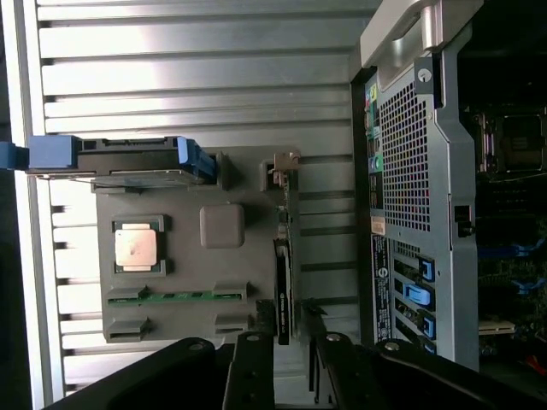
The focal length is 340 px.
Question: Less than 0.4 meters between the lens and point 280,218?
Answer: Yes.

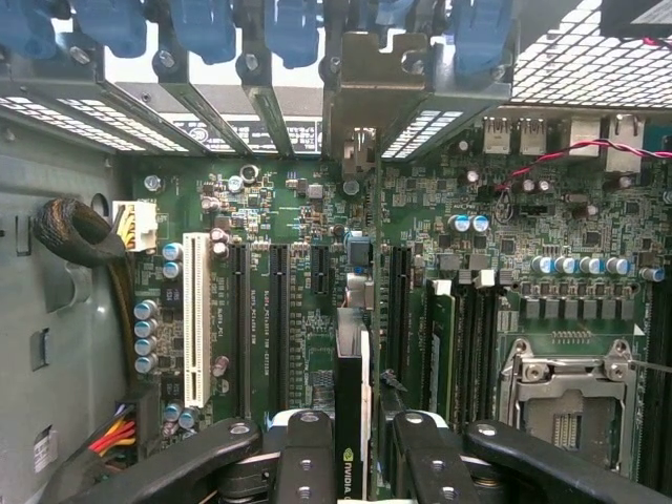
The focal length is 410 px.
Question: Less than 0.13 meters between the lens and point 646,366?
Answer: No.

